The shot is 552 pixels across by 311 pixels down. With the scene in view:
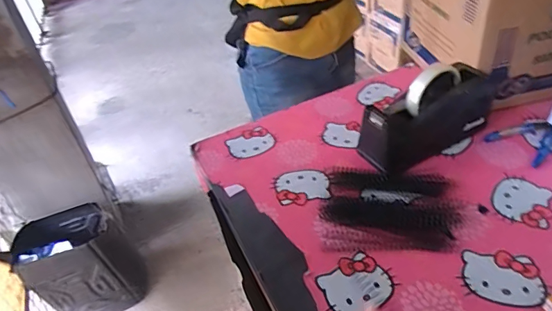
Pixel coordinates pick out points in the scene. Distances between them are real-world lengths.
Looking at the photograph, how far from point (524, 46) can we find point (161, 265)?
1439mm

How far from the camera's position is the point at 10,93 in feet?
4.10

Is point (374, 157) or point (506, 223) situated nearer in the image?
point (506, 223)

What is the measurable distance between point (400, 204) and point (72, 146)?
1140mm

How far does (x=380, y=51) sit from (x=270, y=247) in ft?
6.77

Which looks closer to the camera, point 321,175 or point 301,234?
point 301,234

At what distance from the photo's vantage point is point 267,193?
2.056 ft

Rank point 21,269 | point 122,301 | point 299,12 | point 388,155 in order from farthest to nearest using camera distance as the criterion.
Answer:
point 122,301
point 21,269
point 299,12
point 388,155

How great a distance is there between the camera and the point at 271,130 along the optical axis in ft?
2.47

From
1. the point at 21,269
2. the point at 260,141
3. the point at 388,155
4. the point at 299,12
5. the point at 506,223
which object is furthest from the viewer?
the point at 21,269

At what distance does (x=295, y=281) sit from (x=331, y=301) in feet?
0.15

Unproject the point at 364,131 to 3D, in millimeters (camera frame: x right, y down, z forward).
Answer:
(131, -35, 634)

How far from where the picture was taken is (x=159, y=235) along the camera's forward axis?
1.76m

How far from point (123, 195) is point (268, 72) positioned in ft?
4.68

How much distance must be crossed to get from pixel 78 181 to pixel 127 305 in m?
0.47

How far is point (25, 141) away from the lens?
1.30 metres

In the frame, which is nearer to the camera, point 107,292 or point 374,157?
point 374,157

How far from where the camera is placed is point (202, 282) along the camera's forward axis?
1.60m

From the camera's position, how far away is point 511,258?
49.8 cm

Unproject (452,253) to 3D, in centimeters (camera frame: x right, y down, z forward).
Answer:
(21.2, 11.7, 51.3)

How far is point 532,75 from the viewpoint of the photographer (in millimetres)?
689

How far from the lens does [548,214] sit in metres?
0.54

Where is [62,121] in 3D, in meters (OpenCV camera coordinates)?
(-0.668, -0.107, 1.337)
